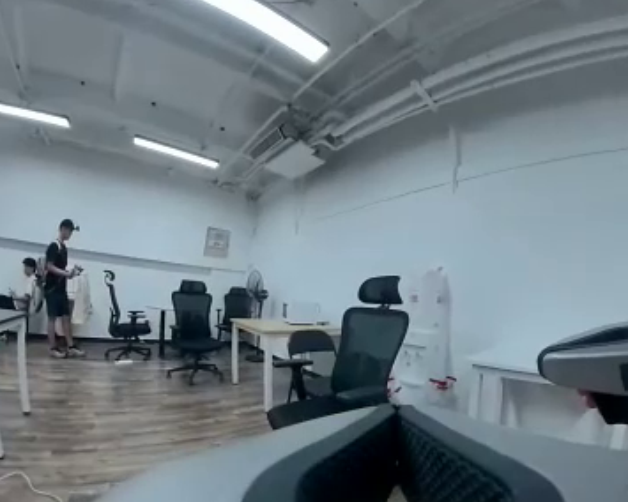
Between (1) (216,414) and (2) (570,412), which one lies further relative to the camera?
(1) (216,414)

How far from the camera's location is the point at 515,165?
5.388 feet

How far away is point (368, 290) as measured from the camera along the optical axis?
62.80 inches

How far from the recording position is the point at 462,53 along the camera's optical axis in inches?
81.90

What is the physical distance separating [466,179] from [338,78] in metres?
1.91

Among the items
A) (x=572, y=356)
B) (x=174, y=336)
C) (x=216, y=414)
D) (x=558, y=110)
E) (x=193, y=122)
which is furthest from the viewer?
(x=193, y=122)

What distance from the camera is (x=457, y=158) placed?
2.09 metres

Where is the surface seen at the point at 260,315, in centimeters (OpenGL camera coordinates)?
(-86.0, -100.3, -424.7)

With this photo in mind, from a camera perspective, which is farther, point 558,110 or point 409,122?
point 409,122

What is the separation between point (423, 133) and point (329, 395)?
2.53m

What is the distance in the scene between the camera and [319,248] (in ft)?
11.44

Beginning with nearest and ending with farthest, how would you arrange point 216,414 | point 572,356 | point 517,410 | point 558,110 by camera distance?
point 572,356
point 517,410
point 558,110
point 216,414

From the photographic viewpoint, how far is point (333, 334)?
2.65 meters

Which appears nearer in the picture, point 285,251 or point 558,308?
point 558,308

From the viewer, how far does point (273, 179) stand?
198.83 inches

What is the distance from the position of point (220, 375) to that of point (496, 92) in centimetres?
423.4

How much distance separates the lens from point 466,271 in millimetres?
1830

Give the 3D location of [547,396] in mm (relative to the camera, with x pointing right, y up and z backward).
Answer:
(1458, -940, -1119)

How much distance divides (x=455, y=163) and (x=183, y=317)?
3.42 m

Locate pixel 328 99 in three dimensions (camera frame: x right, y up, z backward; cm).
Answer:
(9.5, 175.9, -297.7)

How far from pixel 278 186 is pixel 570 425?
5.09 m

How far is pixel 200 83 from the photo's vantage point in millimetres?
3078

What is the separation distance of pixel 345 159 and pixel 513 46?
2350 mm
